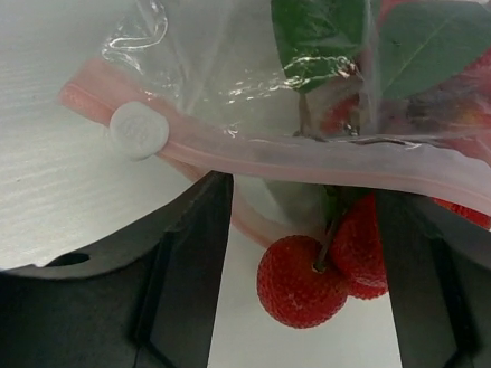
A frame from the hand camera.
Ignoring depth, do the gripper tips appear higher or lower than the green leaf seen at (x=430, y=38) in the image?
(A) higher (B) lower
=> B
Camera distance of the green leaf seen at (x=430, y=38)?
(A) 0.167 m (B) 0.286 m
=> A
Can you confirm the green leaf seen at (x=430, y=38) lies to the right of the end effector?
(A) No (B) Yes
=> B
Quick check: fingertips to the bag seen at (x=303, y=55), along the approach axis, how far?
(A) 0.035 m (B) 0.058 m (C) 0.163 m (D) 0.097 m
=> A
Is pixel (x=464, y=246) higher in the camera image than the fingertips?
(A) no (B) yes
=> A
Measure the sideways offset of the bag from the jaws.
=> right by 0.001 m
